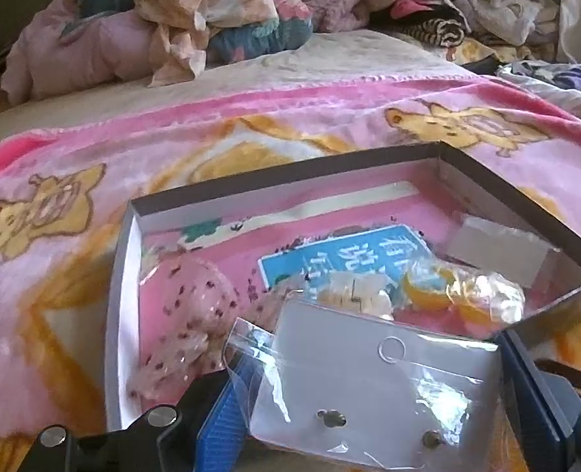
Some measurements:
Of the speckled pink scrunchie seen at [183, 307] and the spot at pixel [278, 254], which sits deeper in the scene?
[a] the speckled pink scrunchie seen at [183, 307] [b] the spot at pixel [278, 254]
[b] the spot at pixel [278, 254]
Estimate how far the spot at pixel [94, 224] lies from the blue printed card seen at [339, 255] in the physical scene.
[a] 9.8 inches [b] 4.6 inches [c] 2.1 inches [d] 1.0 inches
[a] 9.8 inches
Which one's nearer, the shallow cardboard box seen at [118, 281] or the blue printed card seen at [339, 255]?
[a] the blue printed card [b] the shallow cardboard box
[b] the shallow cardboard box
